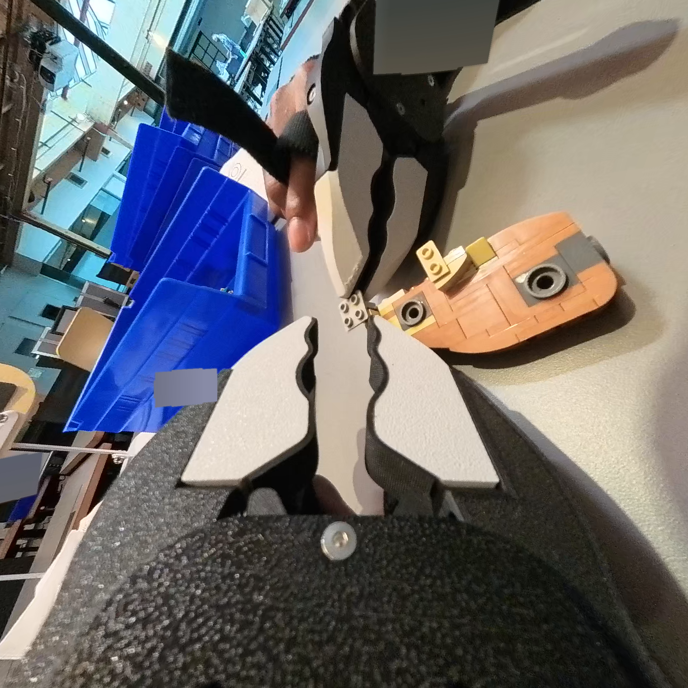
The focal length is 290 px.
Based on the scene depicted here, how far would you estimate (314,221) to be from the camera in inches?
5.87

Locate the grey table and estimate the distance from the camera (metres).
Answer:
[577, 465], 0.093 metres

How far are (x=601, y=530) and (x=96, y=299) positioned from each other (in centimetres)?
322.2

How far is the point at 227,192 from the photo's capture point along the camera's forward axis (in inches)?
13.82

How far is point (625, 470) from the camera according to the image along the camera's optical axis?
0.279 feet

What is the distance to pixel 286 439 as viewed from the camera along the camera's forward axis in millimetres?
71

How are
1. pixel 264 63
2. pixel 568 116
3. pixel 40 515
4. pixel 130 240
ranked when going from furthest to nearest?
1. pixel 264 63
2. pixel 40 515
3. pixel 130 240
4. pixel 568 116

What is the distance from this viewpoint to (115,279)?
2515 mm

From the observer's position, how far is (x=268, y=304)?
0.276m

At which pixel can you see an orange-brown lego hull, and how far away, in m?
[502, 301], 0.110 m

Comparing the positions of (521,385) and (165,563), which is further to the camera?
(521,385)

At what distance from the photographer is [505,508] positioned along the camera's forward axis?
0.189 feet

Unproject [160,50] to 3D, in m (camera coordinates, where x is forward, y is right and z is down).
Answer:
(4.841, -3.080, -4.925)

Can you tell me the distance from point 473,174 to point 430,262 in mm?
96

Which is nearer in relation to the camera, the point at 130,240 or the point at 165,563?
the point at 165,563

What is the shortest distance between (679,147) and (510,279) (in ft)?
0.253

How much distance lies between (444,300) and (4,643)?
0.421 metres

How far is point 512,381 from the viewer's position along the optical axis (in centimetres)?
11.6

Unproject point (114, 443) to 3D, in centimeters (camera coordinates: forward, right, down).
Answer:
(146.5, -116.3, 50.5)
